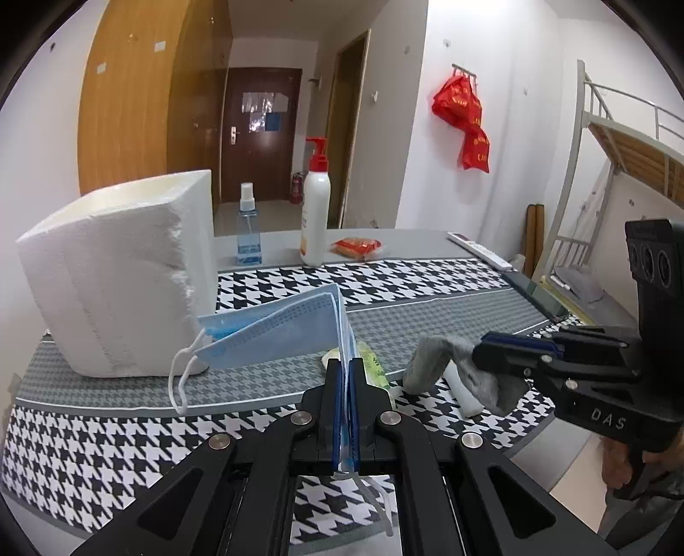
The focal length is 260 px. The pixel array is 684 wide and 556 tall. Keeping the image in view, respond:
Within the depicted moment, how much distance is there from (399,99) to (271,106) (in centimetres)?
251.7

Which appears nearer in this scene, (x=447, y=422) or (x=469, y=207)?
(x=447, y=422)

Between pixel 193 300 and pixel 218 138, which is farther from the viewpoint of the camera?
pixel 218 138

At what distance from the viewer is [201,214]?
223mm

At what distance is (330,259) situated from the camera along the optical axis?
447mm

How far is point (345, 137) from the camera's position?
2.416 meters

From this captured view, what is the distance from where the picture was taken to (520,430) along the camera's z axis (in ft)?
0.629

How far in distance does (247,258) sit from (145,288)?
252 millimetres

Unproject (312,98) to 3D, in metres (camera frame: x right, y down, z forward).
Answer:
(-0.432, -2.706, 2.806)

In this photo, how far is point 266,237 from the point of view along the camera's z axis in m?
0.498

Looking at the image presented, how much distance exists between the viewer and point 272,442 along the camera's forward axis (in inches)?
2.66

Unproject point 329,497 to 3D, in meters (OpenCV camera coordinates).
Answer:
(-0.010, 0.138, 0.144)

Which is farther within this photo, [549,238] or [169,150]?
[549,238]

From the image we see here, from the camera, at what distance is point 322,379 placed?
0.236 meters

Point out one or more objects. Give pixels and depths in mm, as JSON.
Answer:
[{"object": "white foam box", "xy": [120, 274], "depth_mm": 138}, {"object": "table", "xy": [428, 317], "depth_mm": 336}, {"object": "blue face masks", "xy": [274, 332], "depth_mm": 138}, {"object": "yellow-green packet", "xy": [372, 364], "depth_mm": 234}, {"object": "grey sock", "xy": [432, 364], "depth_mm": 199}]

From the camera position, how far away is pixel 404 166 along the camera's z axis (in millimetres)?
1323

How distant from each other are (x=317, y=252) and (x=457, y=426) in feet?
1.009

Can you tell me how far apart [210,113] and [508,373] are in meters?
2.992
